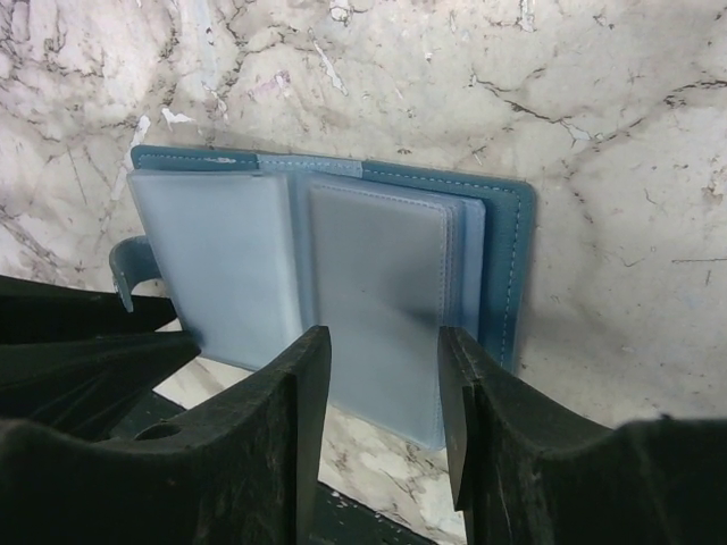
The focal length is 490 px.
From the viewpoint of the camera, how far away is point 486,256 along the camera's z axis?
15.0cm

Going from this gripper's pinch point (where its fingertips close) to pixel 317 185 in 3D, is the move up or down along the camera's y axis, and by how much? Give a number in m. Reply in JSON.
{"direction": "up", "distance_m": 0.049}

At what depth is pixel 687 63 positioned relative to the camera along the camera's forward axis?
10.5cm

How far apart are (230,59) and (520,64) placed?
4.33 inches

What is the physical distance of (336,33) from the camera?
0.508ft

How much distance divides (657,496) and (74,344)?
0.208m

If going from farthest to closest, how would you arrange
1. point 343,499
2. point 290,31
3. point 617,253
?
point 343,499 > point 290,31 > point 617,253

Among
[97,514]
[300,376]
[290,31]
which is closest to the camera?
[97,514]

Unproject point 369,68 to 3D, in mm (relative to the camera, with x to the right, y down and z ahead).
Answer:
(2, -63, 153)

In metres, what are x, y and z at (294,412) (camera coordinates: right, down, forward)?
(-0.014, 0.028, 0.101)

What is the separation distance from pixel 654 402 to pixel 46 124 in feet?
1.036

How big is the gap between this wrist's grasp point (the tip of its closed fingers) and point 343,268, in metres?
0.037

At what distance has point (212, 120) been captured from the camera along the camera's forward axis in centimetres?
20.2

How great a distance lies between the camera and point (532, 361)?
0.514 ft

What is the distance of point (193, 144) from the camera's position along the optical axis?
21.4 cm

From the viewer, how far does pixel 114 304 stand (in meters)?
0.219

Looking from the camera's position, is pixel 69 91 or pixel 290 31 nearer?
pixel 290 31

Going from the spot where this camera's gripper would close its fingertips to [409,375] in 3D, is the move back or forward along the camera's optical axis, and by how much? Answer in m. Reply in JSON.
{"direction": "forward", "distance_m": 0.029}

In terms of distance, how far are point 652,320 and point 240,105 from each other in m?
0.160

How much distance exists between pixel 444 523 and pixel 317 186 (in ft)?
0.509

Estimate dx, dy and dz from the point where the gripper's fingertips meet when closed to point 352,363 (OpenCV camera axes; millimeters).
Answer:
(-11, 16, 43)

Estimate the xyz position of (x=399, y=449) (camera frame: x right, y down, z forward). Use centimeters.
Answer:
(1.6, 7.6, 21.1)

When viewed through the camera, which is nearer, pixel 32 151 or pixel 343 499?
pixel 343 499

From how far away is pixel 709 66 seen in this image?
0.337 feet

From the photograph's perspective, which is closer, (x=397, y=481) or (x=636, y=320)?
(x=636, y=320)

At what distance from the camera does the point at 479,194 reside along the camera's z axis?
0.145 metres

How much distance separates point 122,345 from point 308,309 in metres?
0.077
